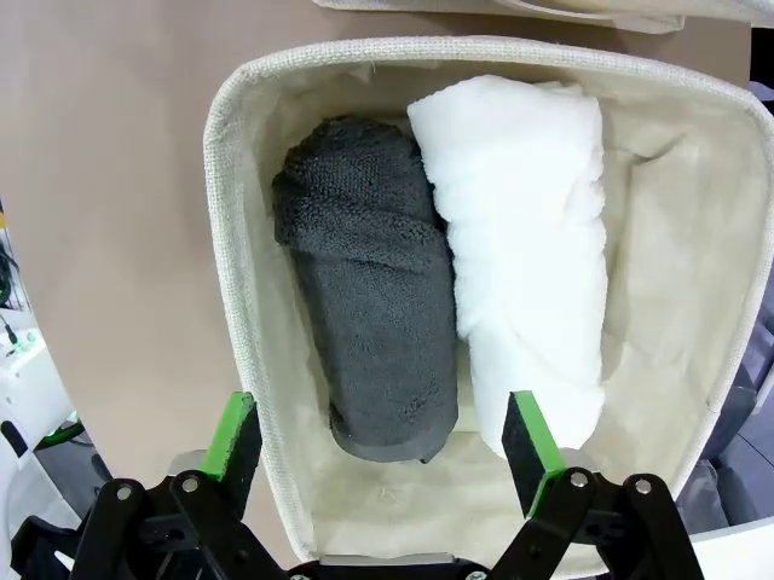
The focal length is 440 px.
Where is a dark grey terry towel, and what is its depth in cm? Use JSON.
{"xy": [356, 216], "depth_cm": 17.3}
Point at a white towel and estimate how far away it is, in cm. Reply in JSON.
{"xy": [512, 150], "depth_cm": 15.3}
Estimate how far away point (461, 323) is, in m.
0.21
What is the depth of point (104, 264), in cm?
30.3
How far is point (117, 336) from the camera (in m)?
0.34
